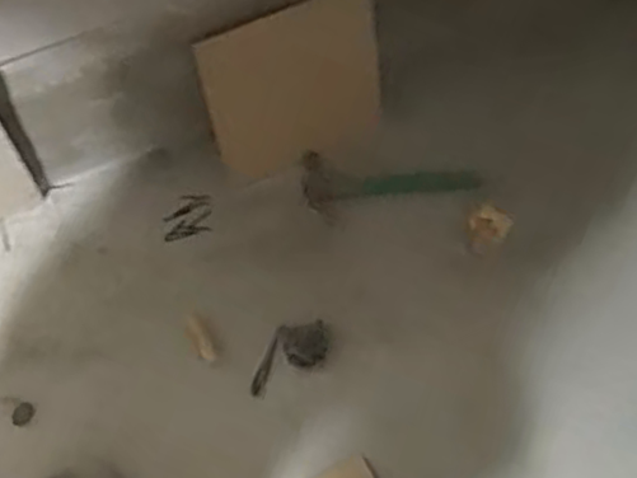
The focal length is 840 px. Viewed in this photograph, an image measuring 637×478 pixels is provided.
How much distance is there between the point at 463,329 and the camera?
1.36m

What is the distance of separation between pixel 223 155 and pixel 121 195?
0.19 meters

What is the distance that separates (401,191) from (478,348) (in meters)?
0.29

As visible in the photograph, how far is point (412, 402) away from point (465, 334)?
13.8 centimetres

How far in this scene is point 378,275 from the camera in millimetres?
1387

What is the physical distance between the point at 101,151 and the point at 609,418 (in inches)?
35.77

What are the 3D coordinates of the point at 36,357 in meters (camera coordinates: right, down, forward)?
(-0.450, 0.189, 1.325)

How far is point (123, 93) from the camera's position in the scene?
4.092ft

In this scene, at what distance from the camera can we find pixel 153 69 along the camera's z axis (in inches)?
48.01

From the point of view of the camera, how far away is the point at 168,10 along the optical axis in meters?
1.12

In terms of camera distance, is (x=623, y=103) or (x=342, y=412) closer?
(x=342, y=412)

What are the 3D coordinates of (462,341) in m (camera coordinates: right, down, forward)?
(0.229, 0.163, 1.353)

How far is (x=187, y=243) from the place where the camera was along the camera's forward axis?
1407mm

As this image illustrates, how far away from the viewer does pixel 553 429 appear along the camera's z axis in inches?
51.10

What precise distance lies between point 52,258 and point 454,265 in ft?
2.18

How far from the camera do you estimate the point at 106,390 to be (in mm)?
1318

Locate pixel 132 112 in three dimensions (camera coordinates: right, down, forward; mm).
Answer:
(-288, -196, 1295)

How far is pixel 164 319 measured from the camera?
1.36m

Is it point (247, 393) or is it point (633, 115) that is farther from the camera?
point (633, 115)

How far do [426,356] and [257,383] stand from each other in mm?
274
